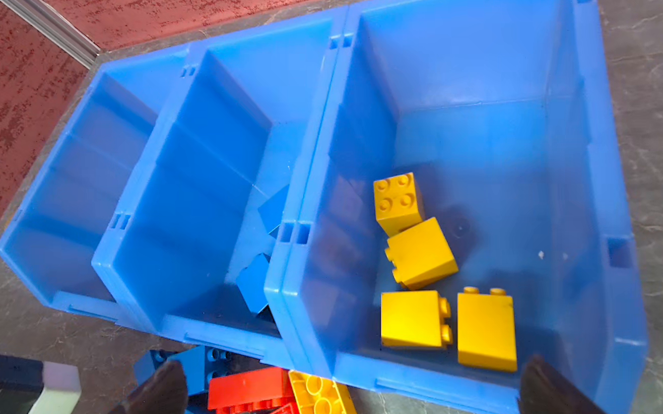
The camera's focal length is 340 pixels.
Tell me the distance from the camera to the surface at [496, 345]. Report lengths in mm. 199mm
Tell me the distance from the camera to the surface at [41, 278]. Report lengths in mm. 337mm
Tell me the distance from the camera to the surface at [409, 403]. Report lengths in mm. 239mm
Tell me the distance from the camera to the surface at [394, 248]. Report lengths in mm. 246mm
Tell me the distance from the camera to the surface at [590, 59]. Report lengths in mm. 161mm
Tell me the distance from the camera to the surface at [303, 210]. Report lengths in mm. 197mm
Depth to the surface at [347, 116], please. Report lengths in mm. 227mm
